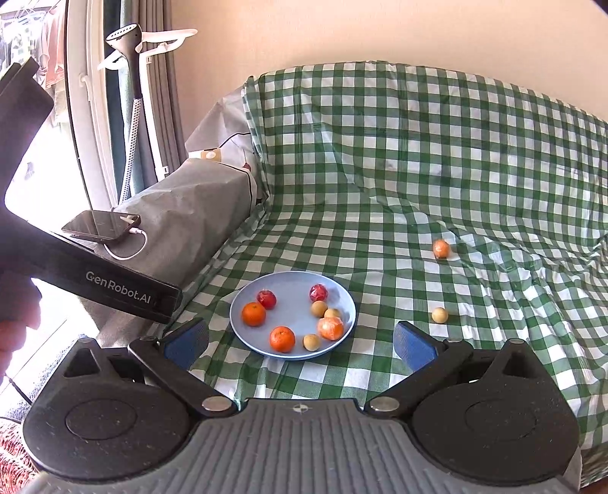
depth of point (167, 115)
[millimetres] 958 millimetres.
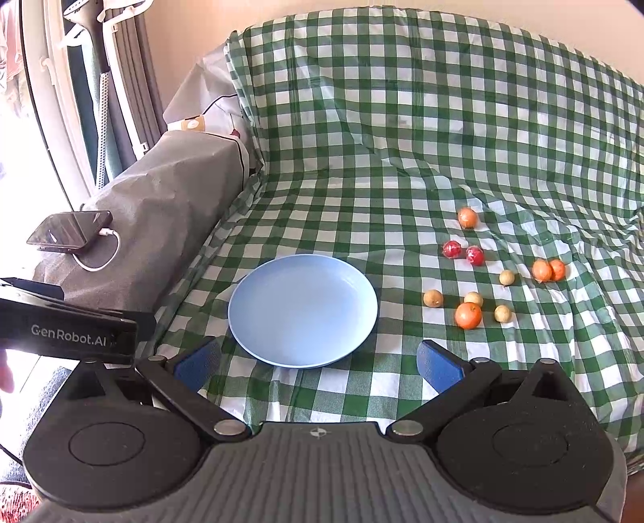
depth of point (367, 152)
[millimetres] 645 millimetres.
